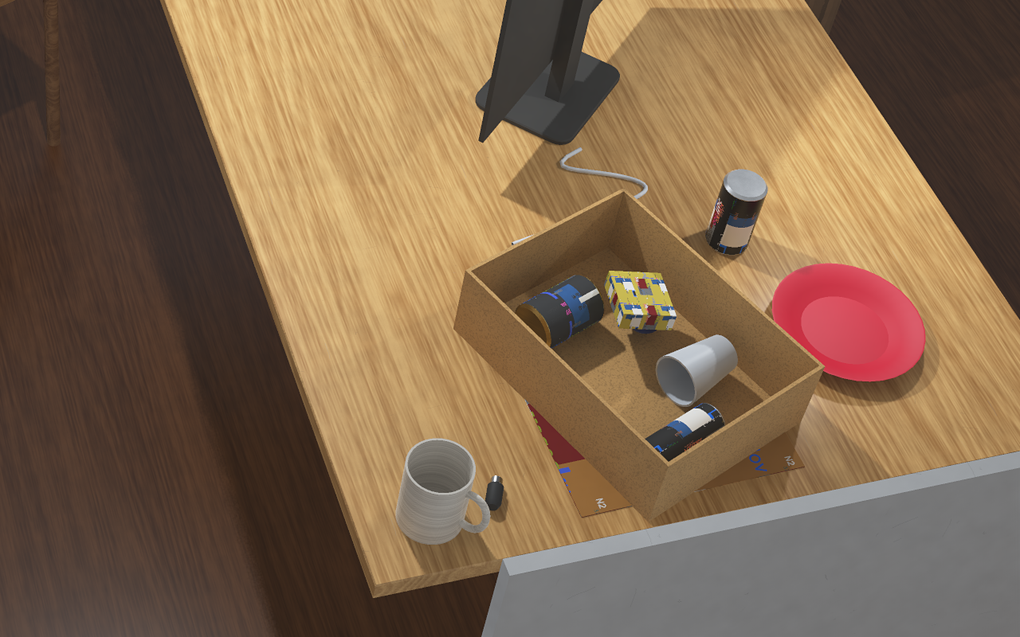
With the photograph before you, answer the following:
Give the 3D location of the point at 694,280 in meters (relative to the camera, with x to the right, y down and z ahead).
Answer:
(0.260, -0.053, 2.675)

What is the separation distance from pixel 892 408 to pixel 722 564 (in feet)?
2.642

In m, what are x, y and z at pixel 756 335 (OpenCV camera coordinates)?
(0.340, 0.024, 2.621)

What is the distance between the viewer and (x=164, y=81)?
13.642ft

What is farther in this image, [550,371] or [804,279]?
[804,279]

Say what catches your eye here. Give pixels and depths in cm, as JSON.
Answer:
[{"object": "can", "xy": [563, 310], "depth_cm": 260.4}, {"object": "monitor", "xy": [545, 71], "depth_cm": 303.4}]

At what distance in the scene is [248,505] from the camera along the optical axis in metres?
3.442

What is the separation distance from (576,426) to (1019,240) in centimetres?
206.8

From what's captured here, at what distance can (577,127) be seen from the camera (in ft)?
9.699

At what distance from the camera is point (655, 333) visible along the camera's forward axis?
2699 millimetres

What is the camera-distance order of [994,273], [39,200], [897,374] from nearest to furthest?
1. [897,374]
2. [39,200]
3. [994,273]

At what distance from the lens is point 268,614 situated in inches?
129.77

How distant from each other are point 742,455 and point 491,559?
15.43 inches

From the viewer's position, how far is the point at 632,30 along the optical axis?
3.155 metres

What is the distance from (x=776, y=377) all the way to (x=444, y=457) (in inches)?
20.22

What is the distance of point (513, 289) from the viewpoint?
8.796 ft

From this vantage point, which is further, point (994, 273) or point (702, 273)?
point (994, 273)

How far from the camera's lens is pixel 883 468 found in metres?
2.602
